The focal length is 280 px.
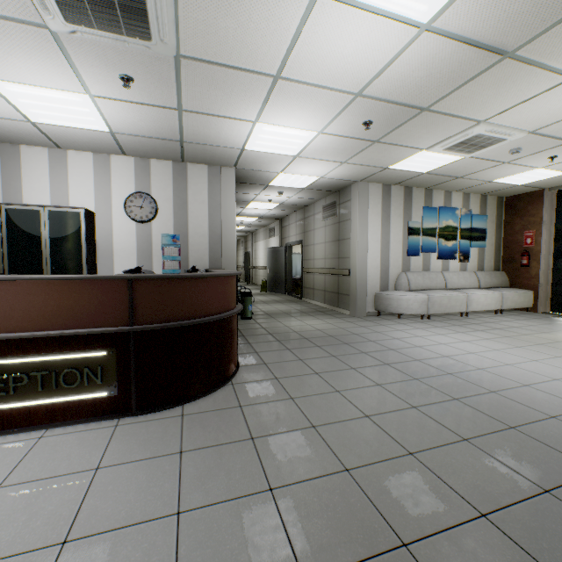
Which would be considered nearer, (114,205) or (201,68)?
(201,68)

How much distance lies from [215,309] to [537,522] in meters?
2.60

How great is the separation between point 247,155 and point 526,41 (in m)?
3.88

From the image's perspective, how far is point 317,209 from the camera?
29.4 feet

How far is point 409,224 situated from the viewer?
7289mm

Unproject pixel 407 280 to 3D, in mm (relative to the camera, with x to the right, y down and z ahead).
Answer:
(3195, -11, 7125)

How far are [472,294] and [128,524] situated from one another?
7.87 metres

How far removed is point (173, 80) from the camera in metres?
3.05

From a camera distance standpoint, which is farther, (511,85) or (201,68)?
(511,85)

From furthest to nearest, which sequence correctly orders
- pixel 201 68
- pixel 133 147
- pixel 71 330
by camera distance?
1. pixel 133 147
2. pixel 201 68
3. pixel 71 330

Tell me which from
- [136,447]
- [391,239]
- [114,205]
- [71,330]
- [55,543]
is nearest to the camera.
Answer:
[55,543]

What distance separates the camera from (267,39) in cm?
250

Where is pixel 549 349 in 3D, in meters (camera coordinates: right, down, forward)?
(4.09, 1.05, 4.29)

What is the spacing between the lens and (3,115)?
3785 millimetres

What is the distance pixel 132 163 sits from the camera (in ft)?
17.3

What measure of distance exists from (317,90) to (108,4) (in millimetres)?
2044

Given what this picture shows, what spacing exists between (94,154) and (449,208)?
27.5 ft

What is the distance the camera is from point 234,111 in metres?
3.67

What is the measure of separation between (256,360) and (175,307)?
1652mm

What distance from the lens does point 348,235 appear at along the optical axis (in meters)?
7.27

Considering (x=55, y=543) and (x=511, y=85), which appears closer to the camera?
(x=55, y=543)

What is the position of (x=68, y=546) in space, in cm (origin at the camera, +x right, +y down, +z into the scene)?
(-98, 122, 129)

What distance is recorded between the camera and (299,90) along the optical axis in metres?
3.24
